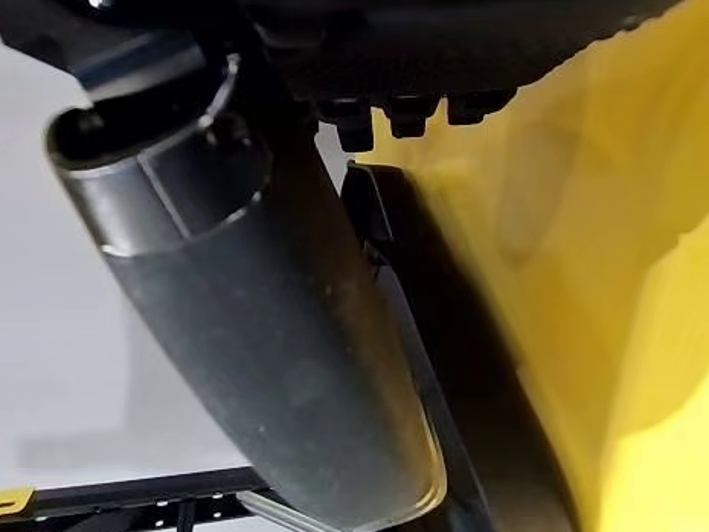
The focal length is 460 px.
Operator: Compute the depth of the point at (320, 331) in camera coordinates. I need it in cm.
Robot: 6.2 cm.
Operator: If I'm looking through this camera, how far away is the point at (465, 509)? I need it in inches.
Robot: 5.9 in.
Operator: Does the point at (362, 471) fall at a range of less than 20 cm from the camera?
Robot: Yes.
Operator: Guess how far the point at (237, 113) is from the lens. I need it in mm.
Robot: 51 mm.
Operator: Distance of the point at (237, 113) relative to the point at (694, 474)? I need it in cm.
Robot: 12.3 cm.
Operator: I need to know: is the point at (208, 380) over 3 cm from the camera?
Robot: Yes.
